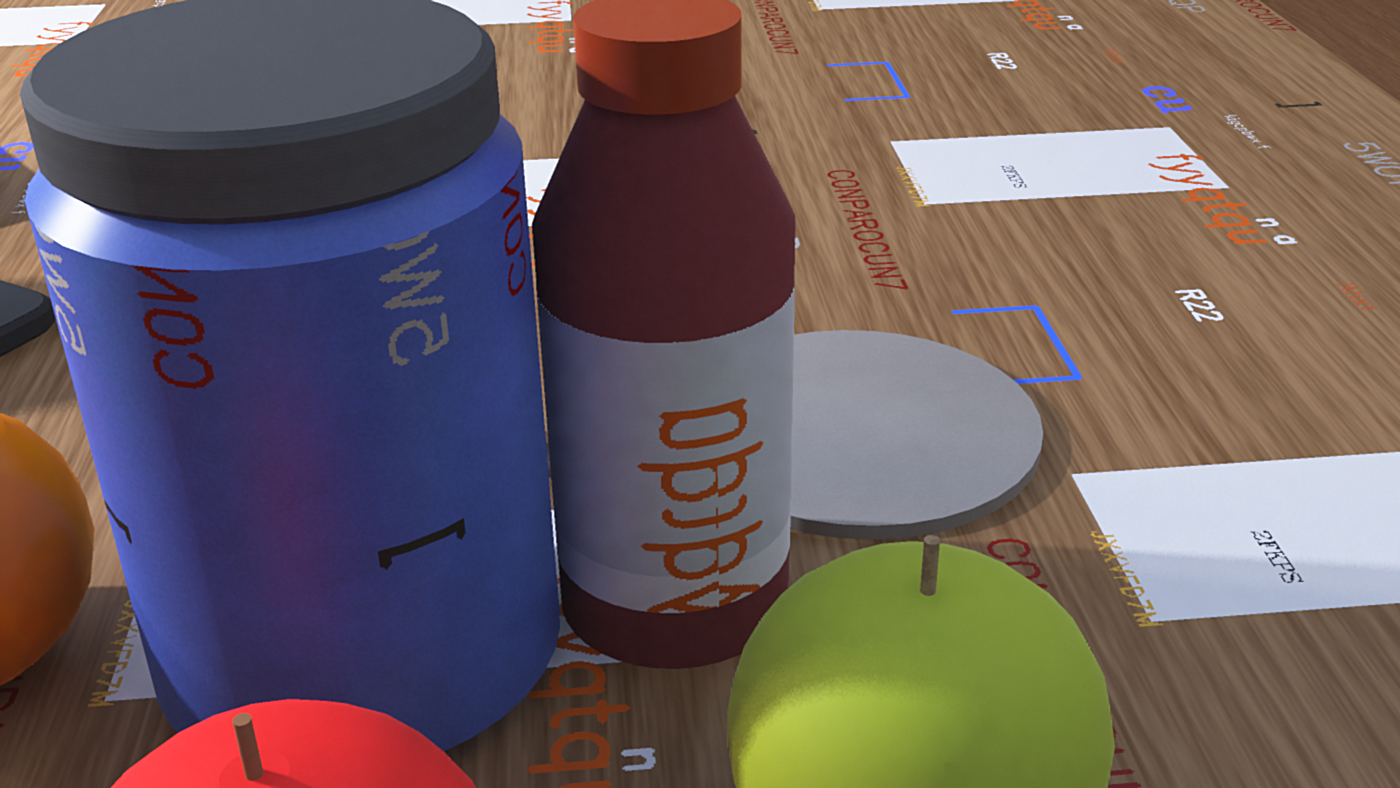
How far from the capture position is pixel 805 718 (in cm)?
23.6

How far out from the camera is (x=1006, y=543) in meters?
0.35

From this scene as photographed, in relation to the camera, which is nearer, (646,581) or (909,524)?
(646,581)

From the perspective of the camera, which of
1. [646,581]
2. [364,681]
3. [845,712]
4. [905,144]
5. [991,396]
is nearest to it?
[845,712]

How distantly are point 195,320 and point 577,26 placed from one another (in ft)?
0.28

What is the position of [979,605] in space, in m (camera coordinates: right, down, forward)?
(0.044, 0.034, 0.242)

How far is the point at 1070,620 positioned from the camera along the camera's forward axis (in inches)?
9.97

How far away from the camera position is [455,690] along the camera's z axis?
28.5 cm

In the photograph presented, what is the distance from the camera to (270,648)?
0.27 metres

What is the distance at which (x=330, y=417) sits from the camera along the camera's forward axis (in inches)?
9.68

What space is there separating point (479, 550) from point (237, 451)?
49 millimetres

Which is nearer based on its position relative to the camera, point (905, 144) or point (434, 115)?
point (434, 115)

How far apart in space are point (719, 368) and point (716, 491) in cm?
2.7

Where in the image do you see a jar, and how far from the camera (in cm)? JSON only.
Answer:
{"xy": [305, 351], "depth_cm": 23.9}

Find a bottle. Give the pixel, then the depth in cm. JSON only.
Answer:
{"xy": [666, 341], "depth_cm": 27.7}

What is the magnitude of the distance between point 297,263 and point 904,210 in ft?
1.02

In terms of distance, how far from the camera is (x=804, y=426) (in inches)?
15.36

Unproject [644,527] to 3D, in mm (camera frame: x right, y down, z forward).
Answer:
(-11, 26, 300)

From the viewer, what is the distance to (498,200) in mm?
254
